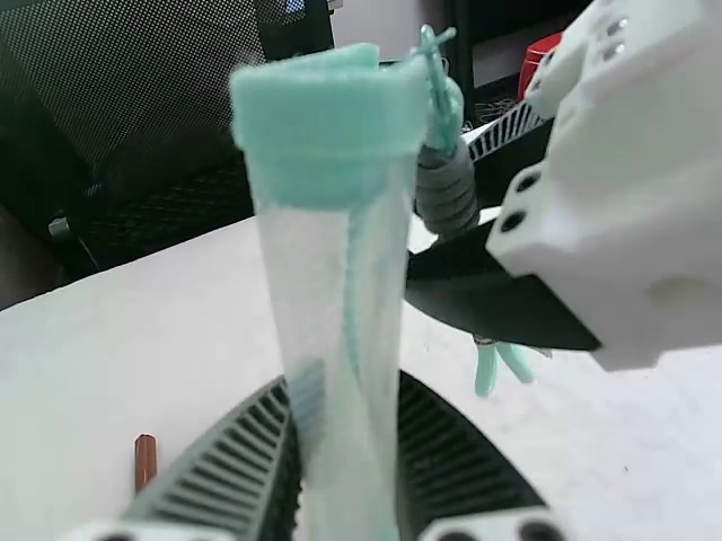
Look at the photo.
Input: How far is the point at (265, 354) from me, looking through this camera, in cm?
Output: 30.3 centimetres
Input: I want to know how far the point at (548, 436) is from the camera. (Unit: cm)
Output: 23.6 centimetres
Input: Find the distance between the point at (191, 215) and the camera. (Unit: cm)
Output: 76.6 centimetres
